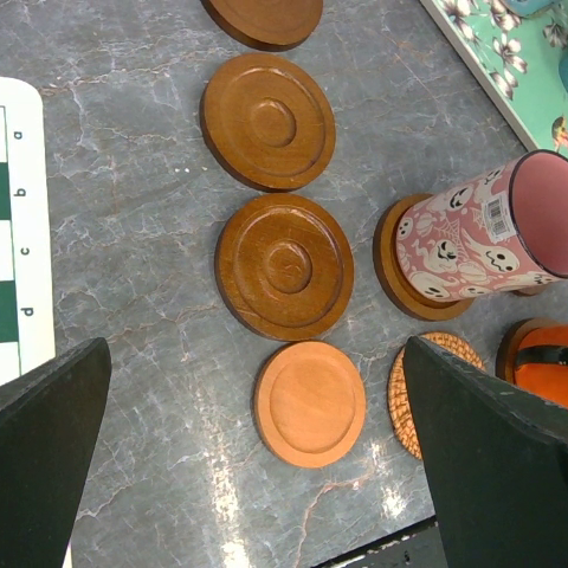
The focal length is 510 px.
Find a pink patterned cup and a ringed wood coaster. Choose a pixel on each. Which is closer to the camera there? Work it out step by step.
Pink patterned cup: pixel (499, 236), depth ≈ 32.0 cm
Ringed wood coaster: pixel (308, 391), depth ≈ 37.0 cm
Comparison: 32.0 < 37.0
Closer to the camera: pink patterned cup
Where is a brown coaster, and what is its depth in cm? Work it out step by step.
Location: (266, 118)
Edges: (216, 71), (318, 173)
Size in the image = sqrt((318 - 216)^2 + (173 - 71)^2) = 144 px
Physical size ≈ 10.7 cm
Distance from the camera = focal length * physical size / size in the image = 510 * 10.7 / 144 = 37.9 cm
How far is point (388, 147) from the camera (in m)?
0.444
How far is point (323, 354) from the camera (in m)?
0.379
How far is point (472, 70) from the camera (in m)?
0.494
